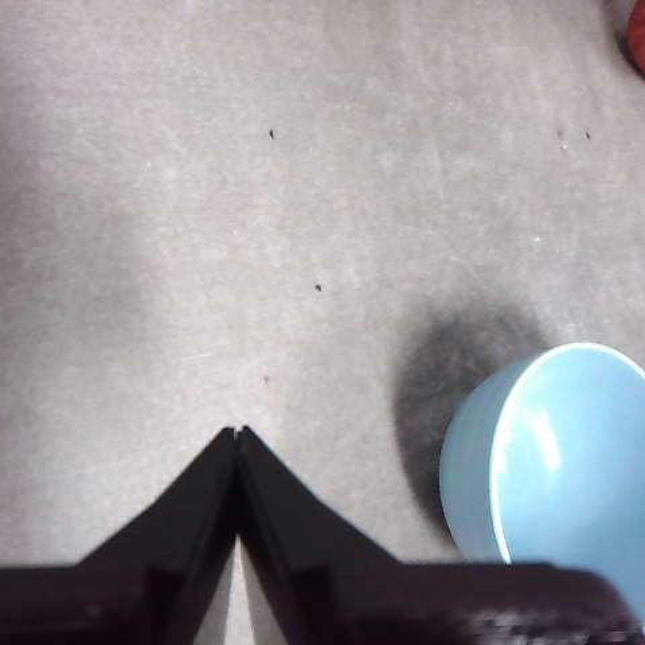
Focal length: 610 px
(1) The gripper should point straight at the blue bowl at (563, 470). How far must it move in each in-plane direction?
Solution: 168mm to the right; 111mm down
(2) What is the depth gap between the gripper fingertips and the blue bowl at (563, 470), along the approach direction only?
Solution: 164mm
